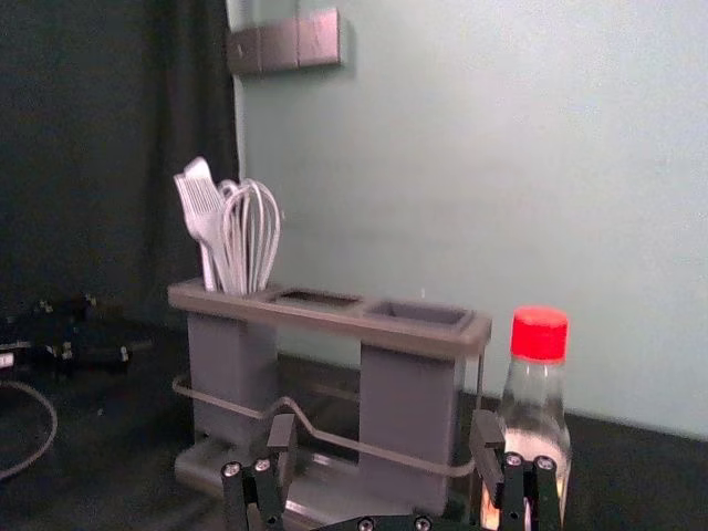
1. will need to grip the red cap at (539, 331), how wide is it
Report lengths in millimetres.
About 28 mm
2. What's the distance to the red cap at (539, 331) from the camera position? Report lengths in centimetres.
About 23.3 cm
